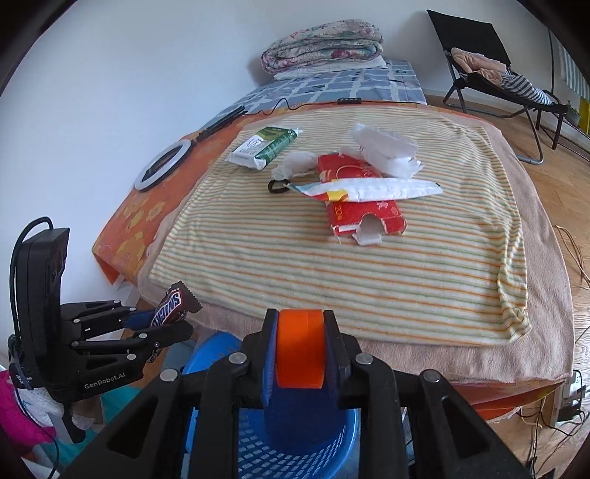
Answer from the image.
(1) Find the distance between the basket seen at (295, 450) and the camera. Answer in m. Roughly is fine.
Solution: 0.33
(2) How far is it from the wrapper seen at (173, 304) over to the orange bottle cap seen at (301, 348), in m? Roughly is fine.
Solution: 0.13
(3) Work out how much farther point (234, 343) lies from the camera than point (438, 401) does. Answer in m. Roughly is fine.
Solution: 0.27
(4) What depth does the camera see the wrapper seen at (173, 304) at, in m? Roughly is fine.
Solution: 0.18
(5) Any idea how far the basket seen at (295, 450) is from point (234, 343), in m? Roughly is fine.
Solution: 0.27
